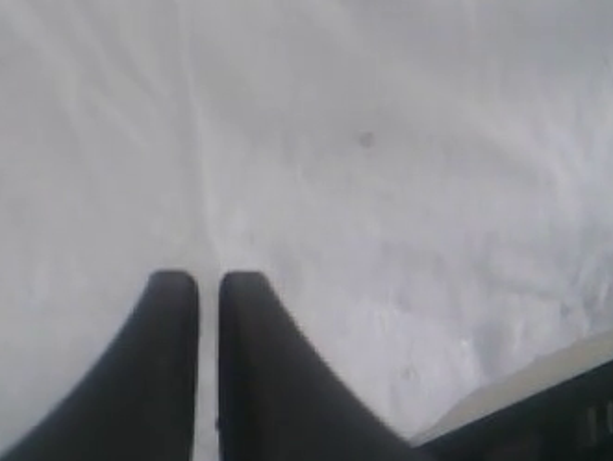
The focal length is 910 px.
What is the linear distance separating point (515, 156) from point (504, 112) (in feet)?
0.053

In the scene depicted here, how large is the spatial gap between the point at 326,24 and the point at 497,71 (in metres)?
0.073

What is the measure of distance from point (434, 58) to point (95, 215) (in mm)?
126

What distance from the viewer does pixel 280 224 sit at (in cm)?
26.7

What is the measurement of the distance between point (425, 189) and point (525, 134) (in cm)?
5.0

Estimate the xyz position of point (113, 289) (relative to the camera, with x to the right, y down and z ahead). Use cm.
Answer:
(-5.1, 1.6, 23.8)

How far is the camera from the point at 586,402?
1.189ft

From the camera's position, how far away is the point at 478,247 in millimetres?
316

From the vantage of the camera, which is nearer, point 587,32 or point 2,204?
point 2,204

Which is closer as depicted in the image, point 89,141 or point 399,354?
point 89,141

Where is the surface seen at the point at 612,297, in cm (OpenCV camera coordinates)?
(11.4, 2.4, 36.0)

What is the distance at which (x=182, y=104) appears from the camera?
0.244 m

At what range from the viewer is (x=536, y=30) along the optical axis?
32.4 centimetres

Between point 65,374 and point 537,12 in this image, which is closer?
point 65,374

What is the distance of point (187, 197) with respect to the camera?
0.815 feet

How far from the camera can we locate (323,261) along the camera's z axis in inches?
10.94

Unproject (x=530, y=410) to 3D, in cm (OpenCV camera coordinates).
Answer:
(7.9, 6.3, 34.2)

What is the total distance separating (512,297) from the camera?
0.328 metres

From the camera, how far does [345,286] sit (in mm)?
284

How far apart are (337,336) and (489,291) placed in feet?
0.214

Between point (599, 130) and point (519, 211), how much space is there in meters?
0.051
